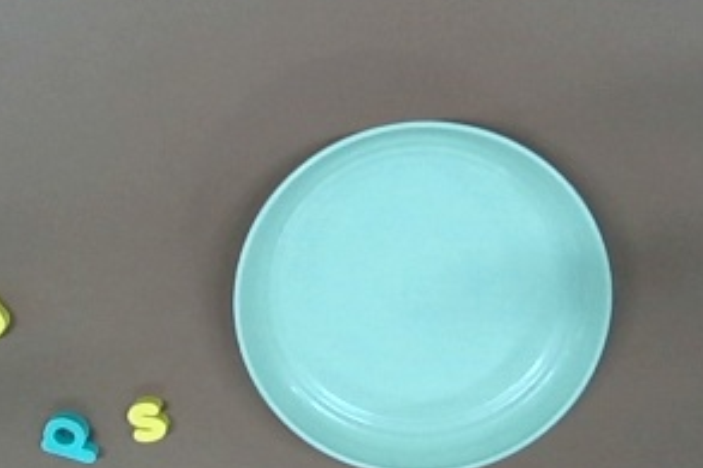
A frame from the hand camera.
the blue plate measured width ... 19.7 cm
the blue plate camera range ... 50.8 cm
